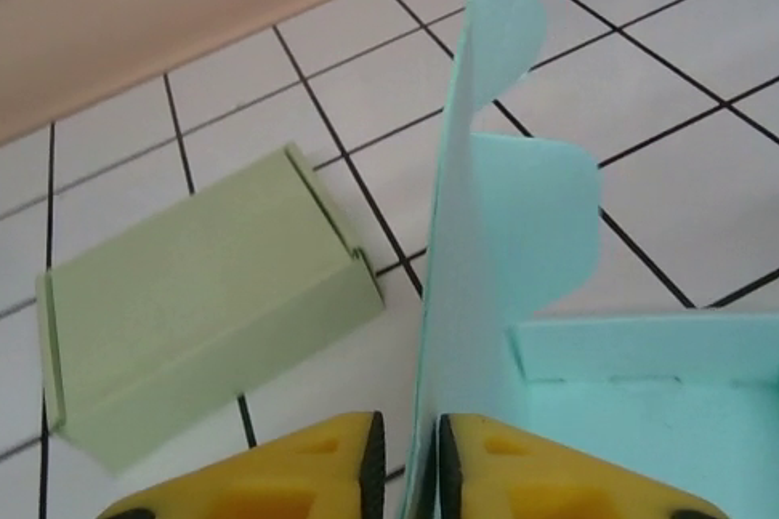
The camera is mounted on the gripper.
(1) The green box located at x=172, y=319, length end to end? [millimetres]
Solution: approximately 152 millimetres
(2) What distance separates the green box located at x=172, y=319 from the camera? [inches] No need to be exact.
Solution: approximately 11 inches
